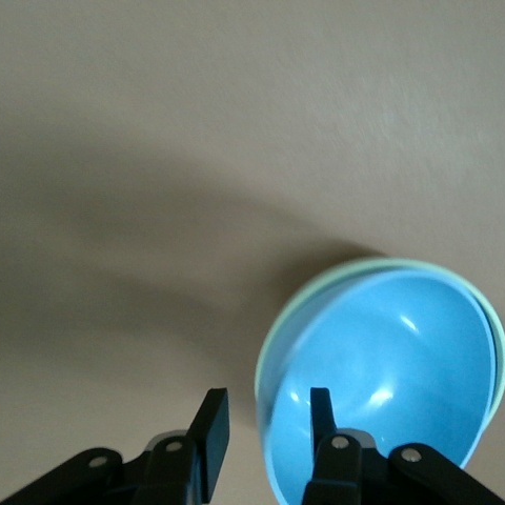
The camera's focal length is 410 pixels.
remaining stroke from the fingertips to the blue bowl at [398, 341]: 87 mm
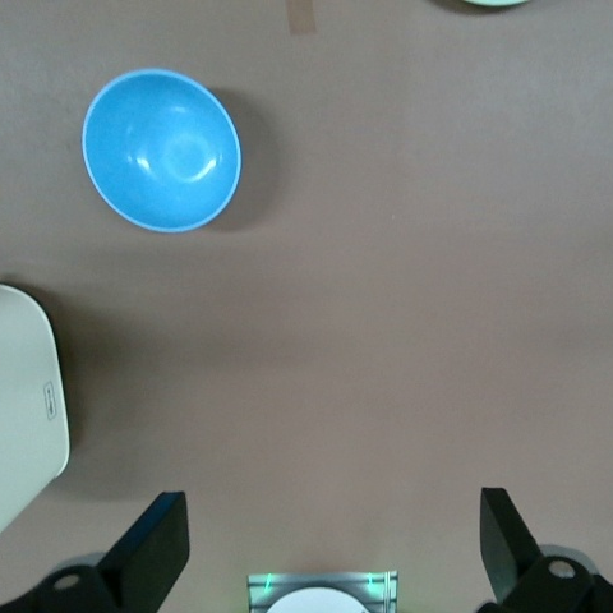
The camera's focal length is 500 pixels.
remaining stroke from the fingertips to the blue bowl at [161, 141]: 325 mm
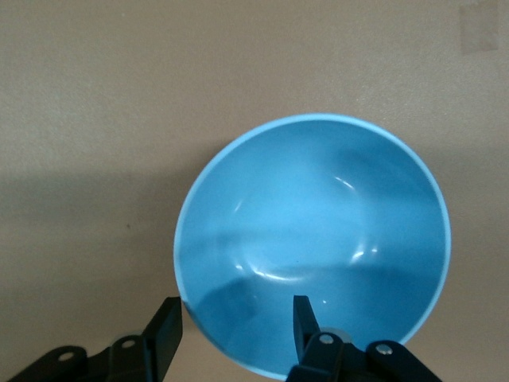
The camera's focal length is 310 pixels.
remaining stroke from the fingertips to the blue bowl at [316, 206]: 35 mm
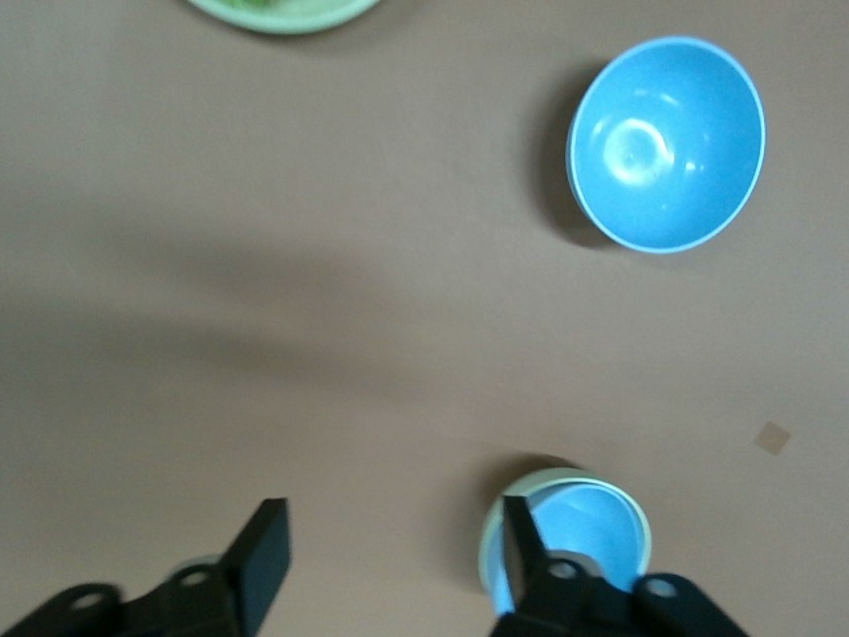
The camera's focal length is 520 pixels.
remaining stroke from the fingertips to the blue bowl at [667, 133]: 229 mm
